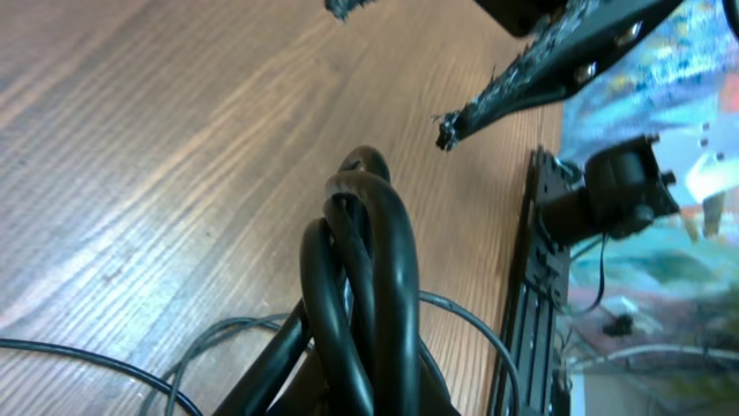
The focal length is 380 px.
Does the gap between the lens and the point at column 448, row 272 exceed 20 centimeters? True or false?
True
What distance is the point at column 581, row 391 from the camera at (centimetres)? Leave out the unit.
158
The point at column 570, row 149 is how far from the camera (centimetres)? Leave out the unit.
102
